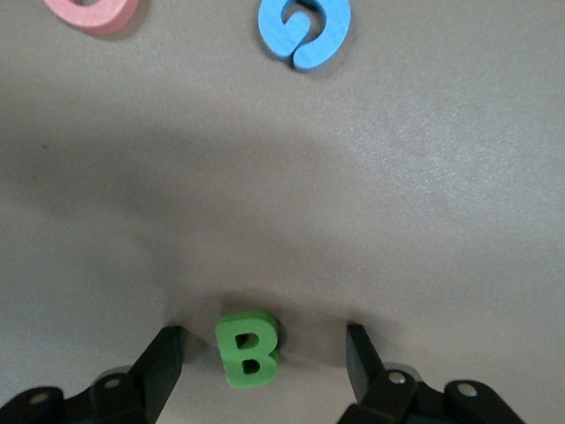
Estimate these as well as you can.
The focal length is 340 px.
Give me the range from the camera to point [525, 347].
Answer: 14.6 cm
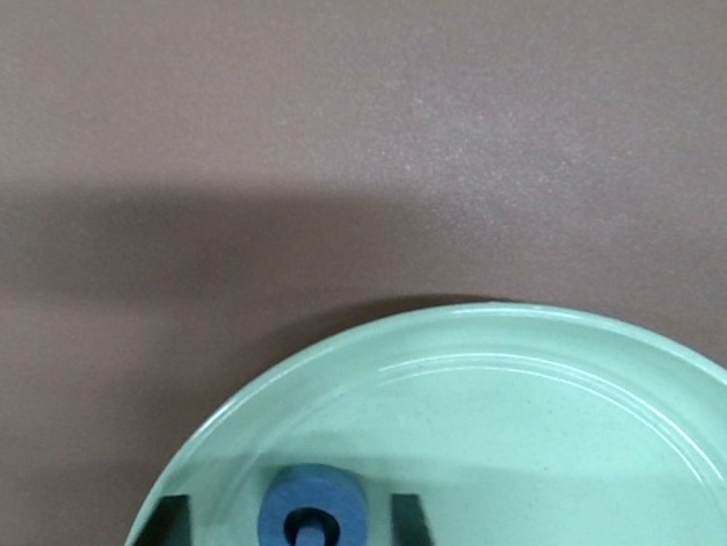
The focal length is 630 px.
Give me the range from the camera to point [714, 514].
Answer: 17.8 cm
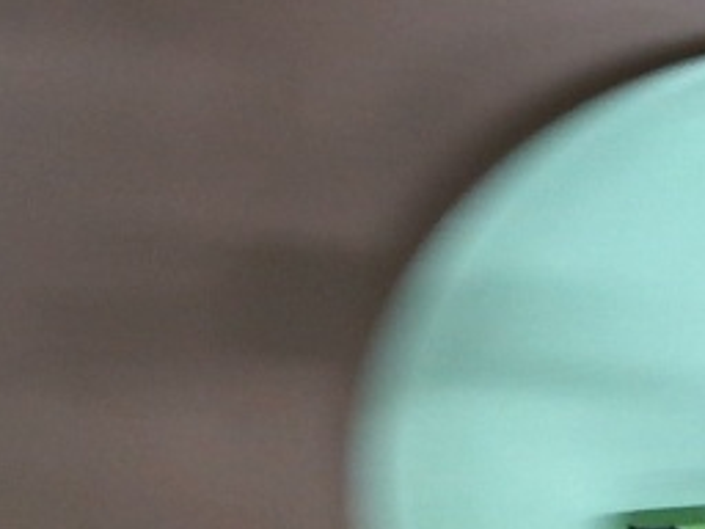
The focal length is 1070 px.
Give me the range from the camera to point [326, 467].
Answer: 27.3 cm
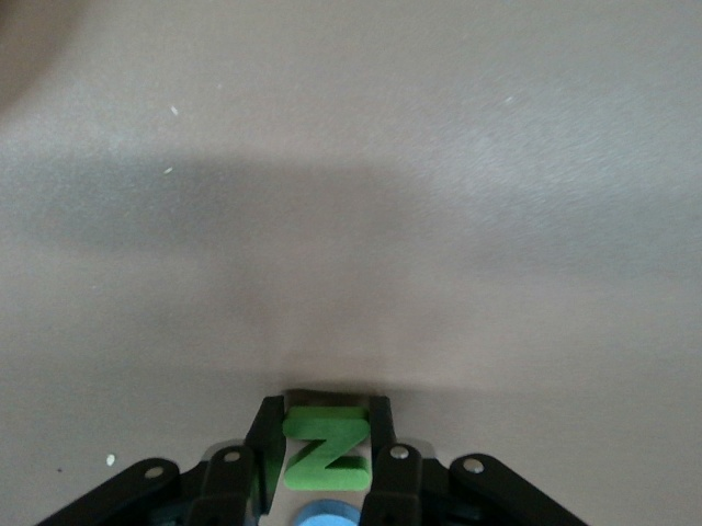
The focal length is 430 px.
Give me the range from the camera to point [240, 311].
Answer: 15.4 cm
